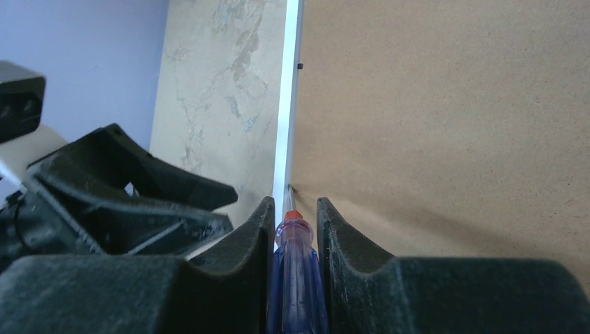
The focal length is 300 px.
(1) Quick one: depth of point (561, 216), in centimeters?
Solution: 12
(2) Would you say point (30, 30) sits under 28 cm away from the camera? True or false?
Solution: False
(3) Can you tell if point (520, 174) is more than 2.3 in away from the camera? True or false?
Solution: True
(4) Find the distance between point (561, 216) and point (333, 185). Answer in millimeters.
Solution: 123
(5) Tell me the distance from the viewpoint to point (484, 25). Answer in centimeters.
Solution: 14
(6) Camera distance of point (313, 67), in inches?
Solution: 9
